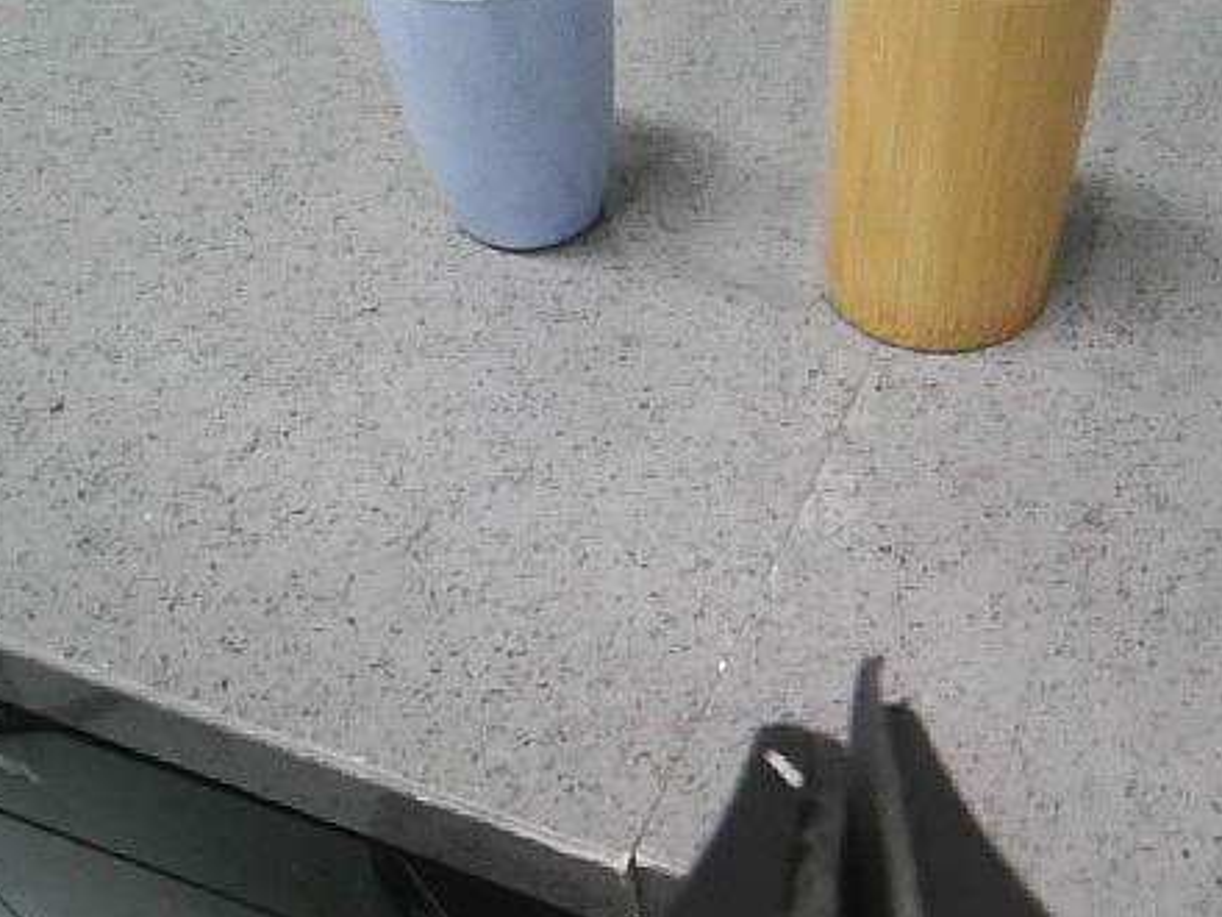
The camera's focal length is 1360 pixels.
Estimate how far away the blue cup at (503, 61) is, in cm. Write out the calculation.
Actual span ≈ 6.9 cm
Opposite edges: (391, 66), (613, 58)
Span in the image = sqrt((613 - 391)^2 + (66 - 58)^2) = 222 px
Depth = focal length * actual span / span in the image = 1360 * 6.9 / 222 = 42.3 cm
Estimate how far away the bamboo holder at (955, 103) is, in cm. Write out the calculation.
Actual span ≈ 7.5 cm
Opposite edges: (832, 79), (1080, 128)
Span in the image = sqrt((1080 - 832)^2 + (128 - 79)^2) = 253 px
Depth = focal length * actual span / span in the image = 1360 * 7.5 / 253 = 40.3 cm
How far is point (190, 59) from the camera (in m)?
0.56
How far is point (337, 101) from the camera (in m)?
0.55
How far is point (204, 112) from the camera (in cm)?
54.0
